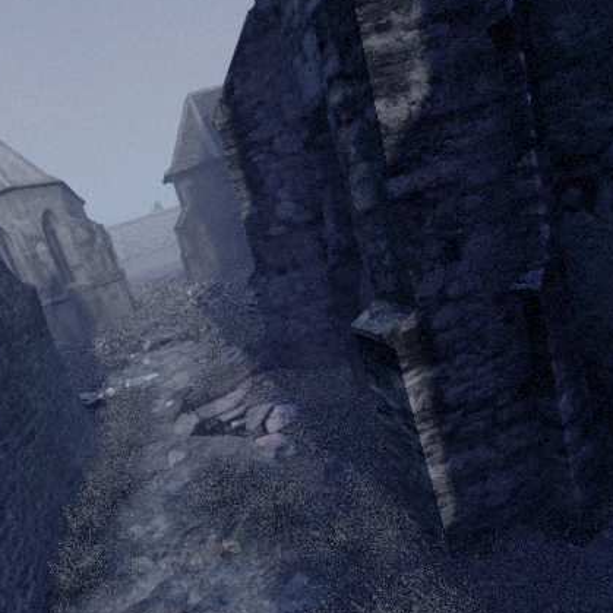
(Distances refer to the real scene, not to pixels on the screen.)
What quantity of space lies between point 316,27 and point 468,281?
218cm

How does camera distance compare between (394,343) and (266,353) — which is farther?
(266,353)

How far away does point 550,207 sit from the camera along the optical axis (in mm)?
3620

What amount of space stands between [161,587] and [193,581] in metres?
0.35

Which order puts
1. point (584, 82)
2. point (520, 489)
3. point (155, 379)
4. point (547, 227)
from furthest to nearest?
point (155, 379), point (520, 489), point (547, 227), point (584, 82)

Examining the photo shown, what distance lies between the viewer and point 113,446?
7.70 meters

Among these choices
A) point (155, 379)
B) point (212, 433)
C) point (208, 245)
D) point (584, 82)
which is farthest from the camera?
point (208, 245)

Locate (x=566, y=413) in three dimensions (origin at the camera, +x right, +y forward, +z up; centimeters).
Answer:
(196, 380, -82)

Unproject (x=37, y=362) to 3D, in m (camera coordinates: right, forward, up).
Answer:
(-4.02, 6.55, -0.83)

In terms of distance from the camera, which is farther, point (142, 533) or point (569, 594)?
point (142, 533)

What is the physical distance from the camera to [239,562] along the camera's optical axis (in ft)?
15.3

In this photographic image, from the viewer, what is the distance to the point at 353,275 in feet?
23.0

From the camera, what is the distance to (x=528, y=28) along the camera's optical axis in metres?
3.38

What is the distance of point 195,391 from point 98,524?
4.03 metres

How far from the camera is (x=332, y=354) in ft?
27.6

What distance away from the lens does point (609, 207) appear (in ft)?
10.8

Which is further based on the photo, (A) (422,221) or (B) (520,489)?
(B) (520,489)

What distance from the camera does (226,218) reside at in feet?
93.5

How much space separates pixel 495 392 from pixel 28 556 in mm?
4755

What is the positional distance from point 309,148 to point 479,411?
14.2 ft

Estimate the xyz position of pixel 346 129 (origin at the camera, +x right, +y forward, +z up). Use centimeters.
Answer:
(28, 359, 132)

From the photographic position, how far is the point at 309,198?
25.4 ft

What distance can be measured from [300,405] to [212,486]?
5.93 feet
